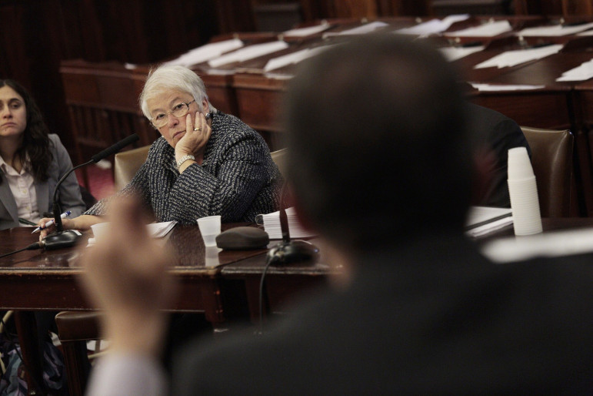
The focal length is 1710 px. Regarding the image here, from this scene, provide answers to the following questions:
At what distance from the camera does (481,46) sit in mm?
10727

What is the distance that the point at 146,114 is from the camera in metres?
6.29

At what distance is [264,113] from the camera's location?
10.5m

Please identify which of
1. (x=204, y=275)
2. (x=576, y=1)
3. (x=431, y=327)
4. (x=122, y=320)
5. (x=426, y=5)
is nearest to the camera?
(x=431, y=327)

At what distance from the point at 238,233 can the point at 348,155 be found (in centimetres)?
323

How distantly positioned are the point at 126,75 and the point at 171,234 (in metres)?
7.79

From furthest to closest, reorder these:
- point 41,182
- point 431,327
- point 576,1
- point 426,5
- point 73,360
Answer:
point 426,5 → point 576,1 → point 41,182 → point 73,360 → point 431,327

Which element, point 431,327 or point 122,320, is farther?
point 122,320

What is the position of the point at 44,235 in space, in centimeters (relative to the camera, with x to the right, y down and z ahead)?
(-89, 13, 602)

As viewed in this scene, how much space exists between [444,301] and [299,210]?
0.28m

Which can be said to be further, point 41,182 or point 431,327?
point 41,182

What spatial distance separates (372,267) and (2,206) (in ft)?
19.3

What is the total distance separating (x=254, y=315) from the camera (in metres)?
4.49

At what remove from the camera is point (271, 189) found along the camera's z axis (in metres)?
5.91

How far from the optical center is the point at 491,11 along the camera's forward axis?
50.3 feet

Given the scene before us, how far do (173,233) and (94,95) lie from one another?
905 cm

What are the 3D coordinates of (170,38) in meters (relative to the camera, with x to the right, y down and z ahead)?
(-1.46, -1.85, 19.83)

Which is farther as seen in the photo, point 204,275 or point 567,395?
point 204,275

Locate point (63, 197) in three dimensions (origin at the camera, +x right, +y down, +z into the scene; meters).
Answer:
(-1.03, 0.00, 7.59)

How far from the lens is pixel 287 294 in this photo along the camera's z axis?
4.29m

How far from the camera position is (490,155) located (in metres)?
5.11

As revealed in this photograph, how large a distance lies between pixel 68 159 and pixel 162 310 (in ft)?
20.1

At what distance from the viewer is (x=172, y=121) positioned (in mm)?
6137
